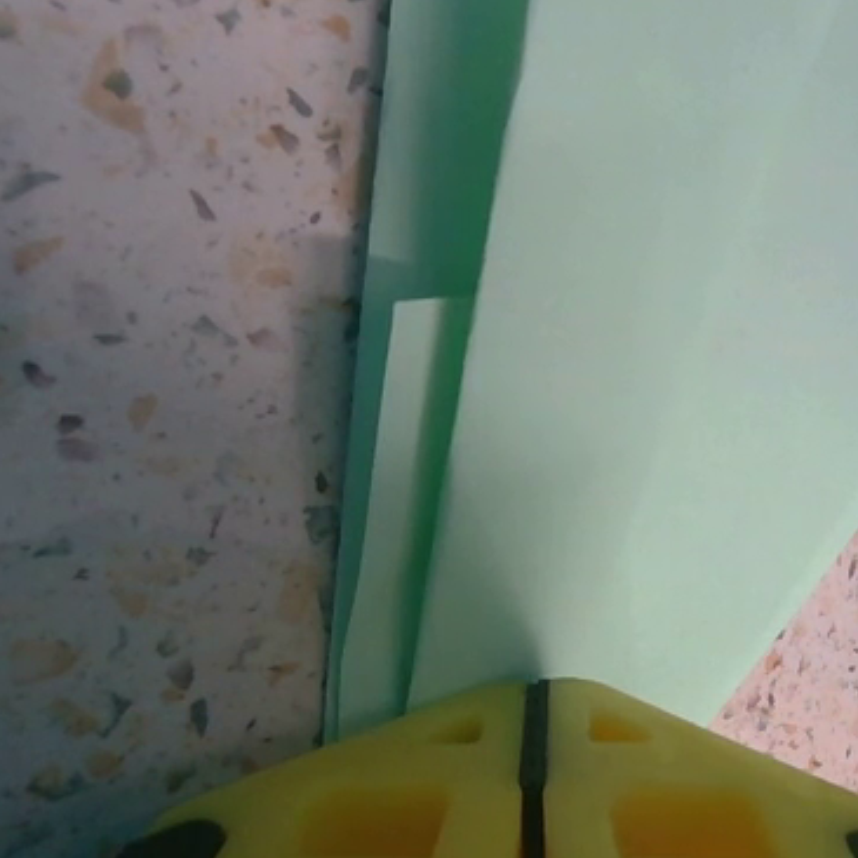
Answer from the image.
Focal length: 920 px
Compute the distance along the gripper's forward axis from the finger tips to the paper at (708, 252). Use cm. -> 2.6
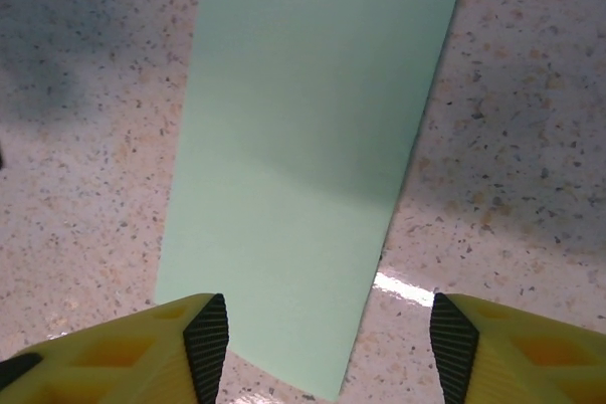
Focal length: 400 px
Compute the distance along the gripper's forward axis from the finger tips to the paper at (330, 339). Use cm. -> 4.1
